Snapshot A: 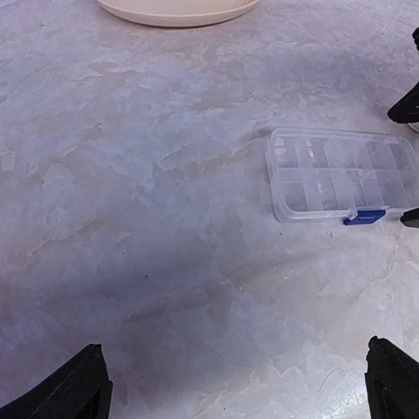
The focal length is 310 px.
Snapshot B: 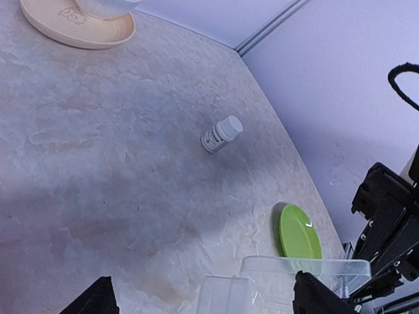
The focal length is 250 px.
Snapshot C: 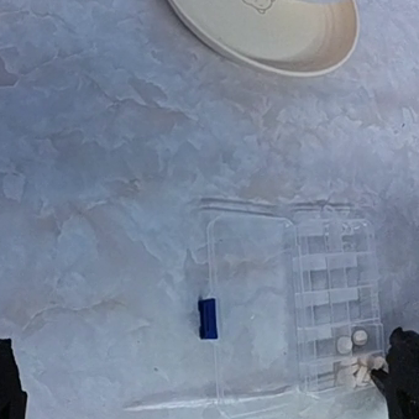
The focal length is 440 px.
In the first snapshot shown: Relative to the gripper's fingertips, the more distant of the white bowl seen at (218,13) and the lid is the white bowl.
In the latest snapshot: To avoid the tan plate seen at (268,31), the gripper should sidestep left.
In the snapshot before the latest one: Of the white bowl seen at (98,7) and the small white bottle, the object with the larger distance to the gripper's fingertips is the white bowl.
